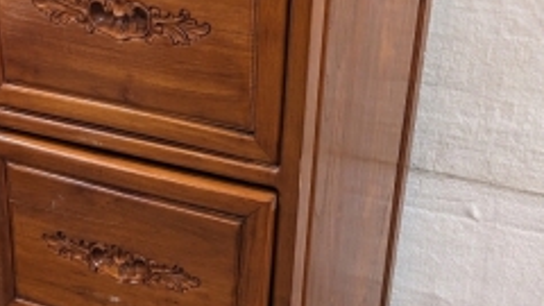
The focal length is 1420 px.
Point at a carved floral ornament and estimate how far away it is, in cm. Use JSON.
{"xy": [121, 17], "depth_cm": 165.4}
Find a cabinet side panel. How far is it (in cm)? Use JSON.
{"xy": [352, 202], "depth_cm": 191.6}
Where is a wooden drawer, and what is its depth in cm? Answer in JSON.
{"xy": [132, 7], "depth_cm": 164.2}
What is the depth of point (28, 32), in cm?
172.1
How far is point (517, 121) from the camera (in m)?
2.178
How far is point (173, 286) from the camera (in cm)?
177.6
